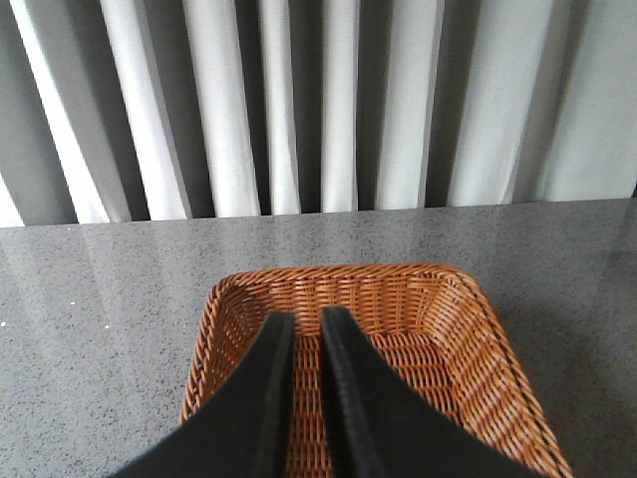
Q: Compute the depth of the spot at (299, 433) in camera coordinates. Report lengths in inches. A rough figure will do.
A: About 15 in.
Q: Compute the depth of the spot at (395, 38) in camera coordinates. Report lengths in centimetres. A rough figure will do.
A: The camera is 56 cm from the spot at (395, 38).
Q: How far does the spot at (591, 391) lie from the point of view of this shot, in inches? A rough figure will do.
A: It's 17 in away.
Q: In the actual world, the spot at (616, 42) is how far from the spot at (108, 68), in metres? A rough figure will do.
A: Roughly 0.61 m in a straight line.
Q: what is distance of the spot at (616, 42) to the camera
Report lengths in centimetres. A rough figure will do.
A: 57 cm.
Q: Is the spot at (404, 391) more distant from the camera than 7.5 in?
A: Nope.
